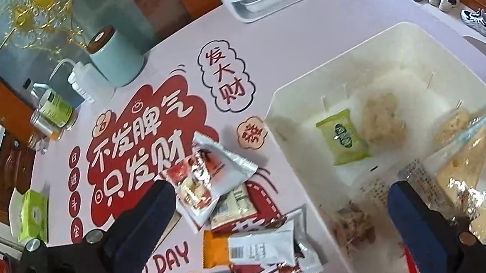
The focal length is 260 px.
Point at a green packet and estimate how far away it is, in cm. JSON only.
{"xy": [346, 145], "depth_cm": 30.3}
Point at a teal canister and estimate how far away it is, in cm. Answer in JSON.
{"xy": [114, 57], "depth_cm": 47.9}
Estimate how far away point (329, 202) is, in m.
0.277
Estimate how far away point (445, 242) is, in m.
0.062
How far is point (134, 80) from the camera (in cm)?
53.7
